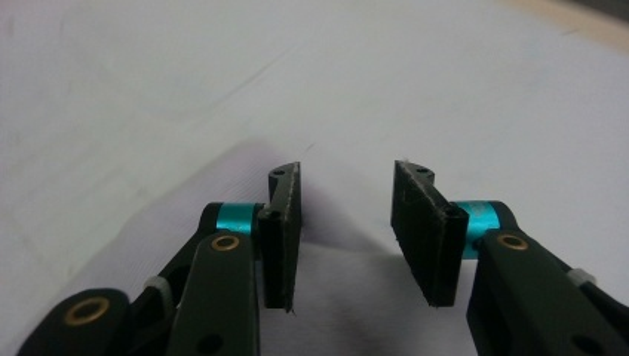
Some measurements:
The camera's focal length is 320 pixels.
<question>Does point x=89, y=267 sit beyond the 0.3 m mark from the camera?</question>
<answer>no</answer>
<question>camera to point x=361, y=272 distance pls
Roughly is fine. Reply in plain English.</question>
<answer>I'd estimate 0.14 m.</answer>
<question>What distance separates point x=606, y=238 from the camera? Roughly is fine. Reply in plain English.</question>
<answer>Approximately 0.14 m.</answer>
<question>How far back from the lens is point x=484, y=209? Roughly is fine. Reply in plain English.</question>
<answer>About 0.08 m.</answer>
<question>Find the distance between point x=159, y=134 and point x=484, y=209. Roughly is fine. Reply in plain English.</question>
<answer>About 0.16 m, straight-line.</answer>
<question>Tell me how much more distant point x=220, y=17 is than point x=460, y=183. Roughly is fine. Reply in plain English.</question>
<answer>0.07 m farther.</answer>
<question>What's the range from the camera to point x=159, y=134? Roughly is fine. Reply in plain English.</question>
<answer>Approximately 0.17 m.</answer>
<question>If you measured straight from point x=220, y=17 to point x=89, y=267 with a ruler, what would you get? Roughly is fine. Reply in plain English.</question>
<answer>~0.18 m</answer>
